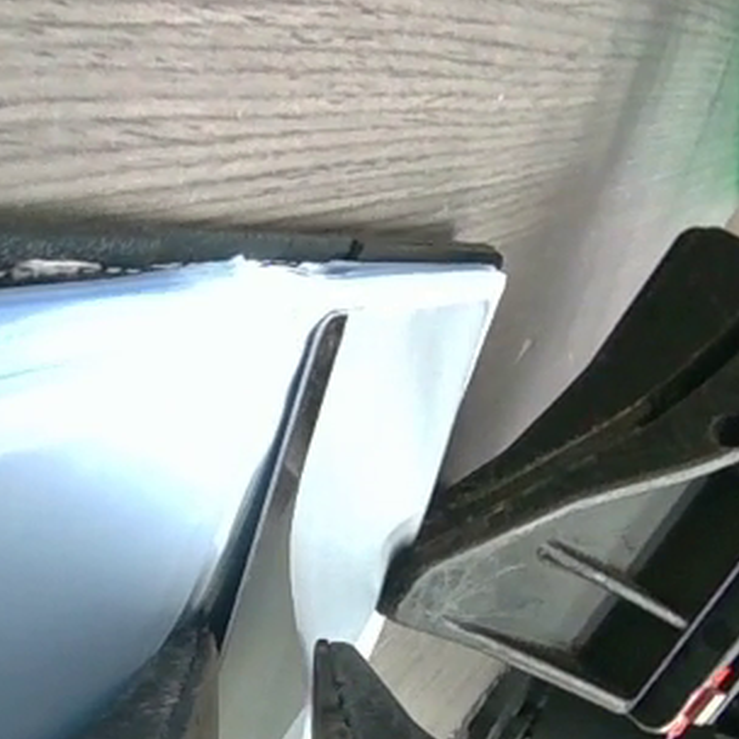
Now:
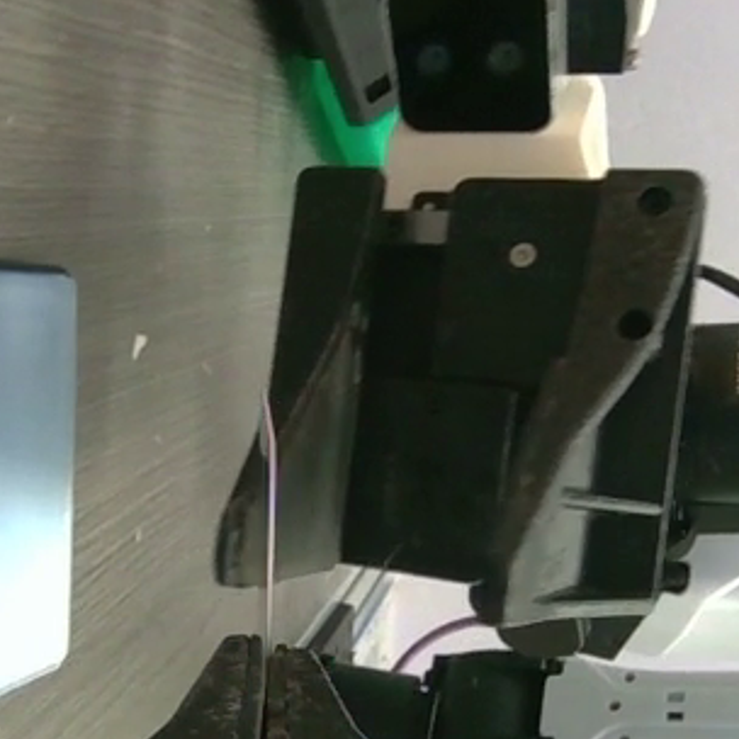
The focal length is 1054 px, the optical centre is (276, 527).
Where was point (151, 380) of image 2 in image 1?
[525, 384]
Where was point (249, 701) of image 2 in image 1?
on the gripper
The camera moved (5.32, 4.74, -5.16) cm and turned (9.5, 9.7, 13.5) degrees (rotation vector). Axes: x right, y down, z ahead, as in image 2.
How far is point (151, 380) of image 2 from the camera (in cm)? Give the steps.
In image 1: (525, 384)
Lens distortion: small
With the camera's turn undone = (525, 384) rotated by (-9.5, -9.7, -13.5) degrees = (323, 528)
Disparity in x = 323 - 151 = 172 px
Pixels from centre = 323 - 276 = 47 px
Depth = (focal length * move right - pixels from centre * move ahead) / disparity = (1054 * 5.32 - 47 * (-5.16)) / 172 = (5607.28 - (-242.52)) / 172 = 5849.8 / 172 = 34.0 cm
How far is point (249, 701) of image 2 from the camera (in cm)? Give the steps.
In image 1: it moves with the camera, so can't triangulate
Depth by eye ~ 11.4 cm
